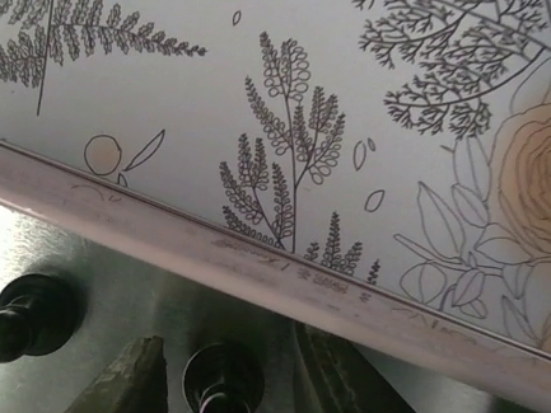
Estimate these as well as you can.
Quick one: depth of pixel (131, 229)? The distance between the lens and pixel (131, 229) is 0.060 m.
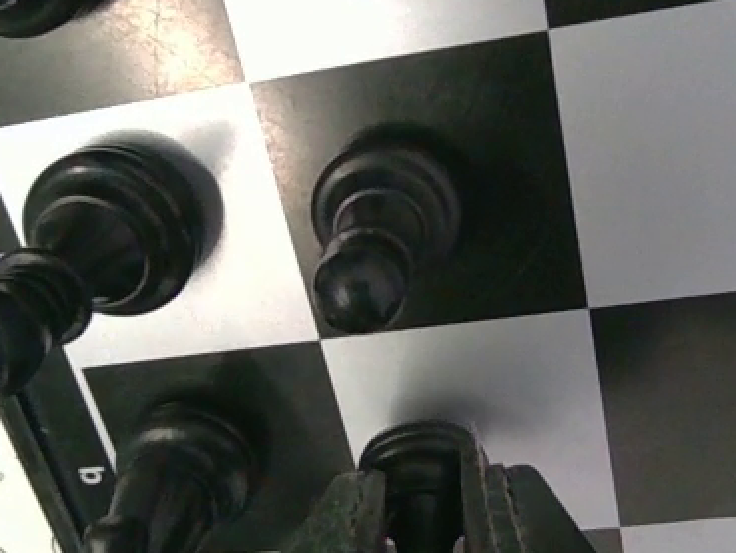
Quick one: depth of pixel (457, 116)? The distance between the lens and pixel (457, 116) is 0.088 m.
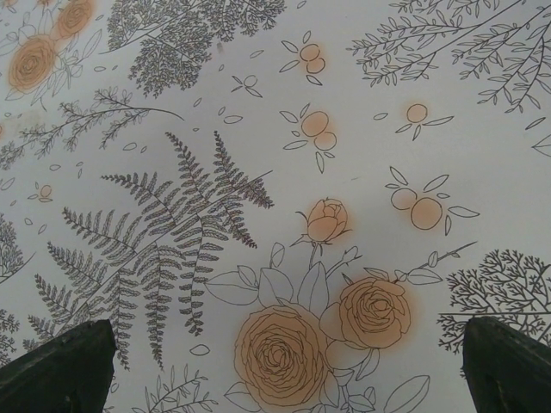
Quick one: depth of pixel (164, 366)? The distance between the lens and pixel (164, 366) is 0.163 m.
